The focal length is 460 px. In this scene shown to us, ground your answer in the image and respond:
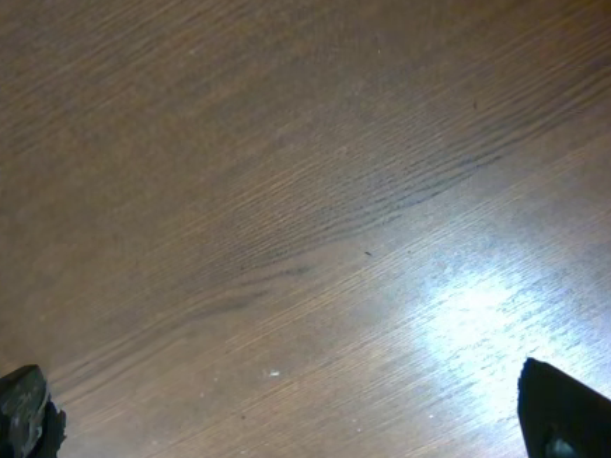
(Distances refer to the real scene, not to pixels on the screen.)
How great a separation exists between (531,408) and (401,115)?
25.2 centimetres

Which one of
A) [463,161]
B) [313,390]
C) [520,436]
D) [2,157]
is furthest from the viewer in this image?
[520,436]

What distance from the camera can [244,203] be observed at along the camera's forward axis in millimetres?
315

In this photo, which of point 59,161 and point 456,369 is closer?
point 59,161

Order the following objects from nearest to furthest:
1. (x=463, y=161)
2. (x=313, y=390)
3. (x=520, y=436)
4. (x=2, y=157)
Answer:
1. (x=2, y=157)
2. (x=463, y=161)
3. (x=313, y=390)
4. (x=520, y=436)

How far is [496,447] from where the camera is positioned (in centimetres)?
39.2

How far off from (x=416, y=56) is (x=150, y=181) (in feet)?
0.65

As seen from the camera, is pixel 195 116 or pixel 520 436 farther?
pixel 520 436

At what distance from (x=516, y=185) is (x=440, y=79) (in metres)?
0.10

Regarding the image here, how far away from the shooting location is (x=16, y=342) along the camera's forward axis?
31.2cm

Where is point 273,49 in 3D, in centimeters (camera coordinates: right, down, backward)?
(-2.1, -11.8, -29.6)

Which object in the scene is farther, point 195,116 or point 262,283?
point 262,283

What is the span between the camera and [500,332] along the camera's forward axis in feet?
1.21

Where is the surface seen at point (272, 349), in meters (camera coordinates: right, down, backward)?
(-0.025, 0.091, -0.343)

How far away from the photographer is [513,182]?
0.34 meters

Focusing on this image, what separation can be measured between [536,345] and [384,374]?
12.3 cm

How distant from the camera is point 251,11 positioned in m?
0.29

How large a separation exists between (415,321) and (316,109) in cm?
17.5

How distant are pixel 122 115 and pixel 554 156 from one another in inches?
11.98

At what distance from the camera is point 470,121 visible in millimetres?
326

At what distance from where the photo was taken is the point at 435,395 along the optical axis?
1.221ft

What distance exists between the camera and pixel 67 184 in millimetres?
294

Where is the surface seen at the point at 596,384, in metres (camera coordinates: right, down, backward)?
(0.237, 0.127, -0.392)
